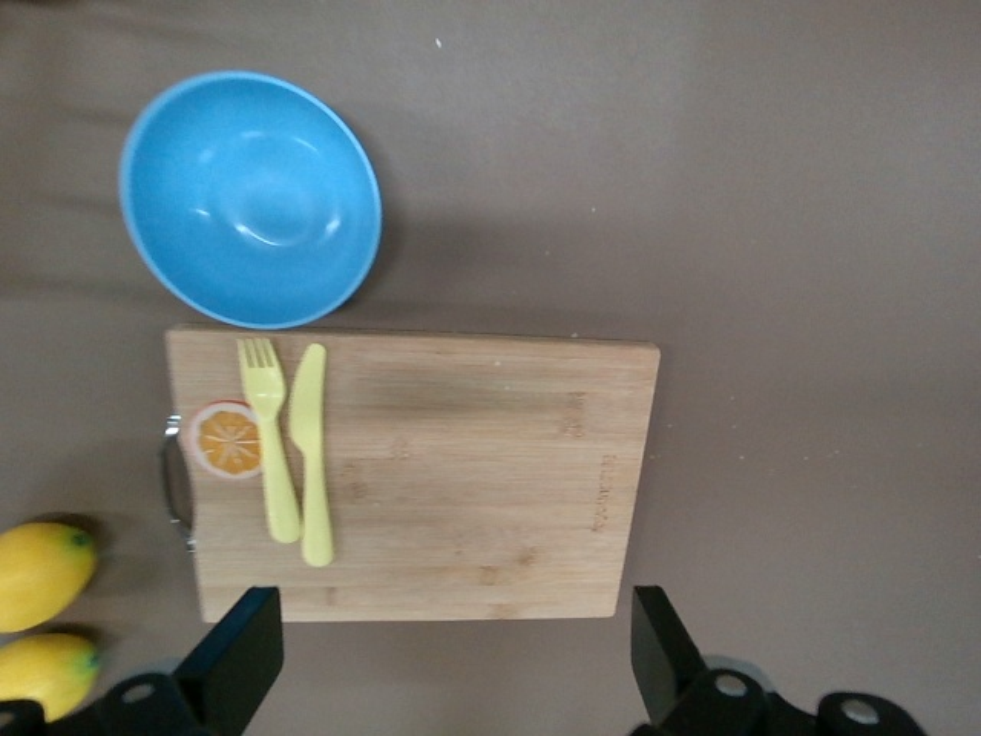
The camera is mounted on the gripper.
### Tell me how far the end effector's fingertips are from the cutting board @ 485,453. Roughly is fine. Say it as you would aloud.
eleven inches

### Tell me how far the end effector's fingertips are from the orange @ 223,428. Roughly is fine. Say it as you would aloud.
twelve inches

